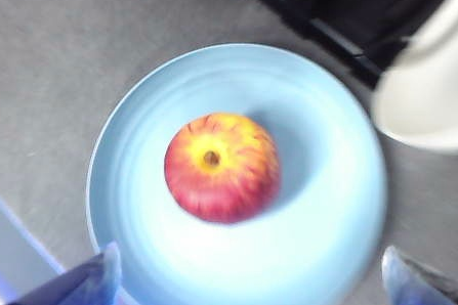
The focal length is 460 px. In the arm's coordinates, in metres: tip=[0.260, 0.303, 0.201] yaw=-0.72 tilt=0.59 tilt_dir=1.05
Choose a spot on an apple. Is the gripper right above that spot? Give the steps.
Apple: pixel (221, 165)
Spot straight below the gripper: (285, 264)
Error right in the picture ≈ -0.031 m
Error up in the picture ≈ 0.054 m
Picture right, in the arm's axes = (cos(yaw), sin(yaw)) = (cos(-0.72), sin(-0.72)) = (0.752, -0.659)
Picture up, in the arm's axes = (-sin(yaw), cos(yaw)) = (0.659, 0.752)
Move = error right · picture right + error up · picture up = -0.031 · (0.752, -0.659) + 0.054 · (0.659, 0.752) = (0.012, 0.061) m
Goal = tip + move = (0.260, 0.303) + (0.012, 0.061) = (0.272, 0.364) m
Distance to move = √(0.012² + 0.061²) = 0.062 m
Lined up (within 0.02 m)? 0.062 ≥ 0.02, so no
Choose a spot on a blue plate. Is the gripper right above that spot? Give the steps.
Blue plate: pixel (249, 282)
Spot straight below the gripper: (285, 264)
Error right in the picture ≈ -0.024 m
Error up in the picture ≈ -0.012 m
Picture right, in the arm's axes = (cos(yaw), sin(yaw)) = (cos(-0.72), sin(-0.72)) = (0.752, -0.659)
Picture up, in the arm's axes = (-sin(yaw), cos(yaw)) = (0.659, 0.752)
Move = error right · picture right + error up · picture up = -0.024 · (0.752, -0.659) + (-0.012) · (0.659, 0.752) = (-0.026, 0.007) m
Goal = tip + move = (0.260, 0.303) + (-0.026, 0.007) = (0.234, 0.310) m
Distance to move = √((-0.026)² + 0.007²) = 0.027 m
Lined up (within 0.02 m)? 0.027 ≥ 0.02, so no
